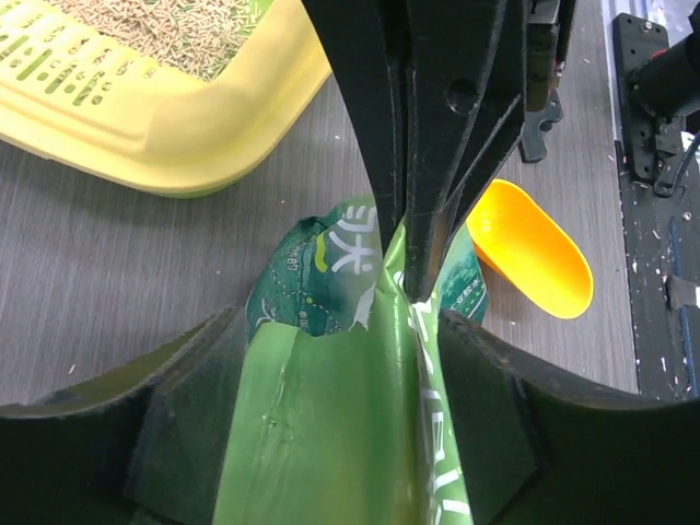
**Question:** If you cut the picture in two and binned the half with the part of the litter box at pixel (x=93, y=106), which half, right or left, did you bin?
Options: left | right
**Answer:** left

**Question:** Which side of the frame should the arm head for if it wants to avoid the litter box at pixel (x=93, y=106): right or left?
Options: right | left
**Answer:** right

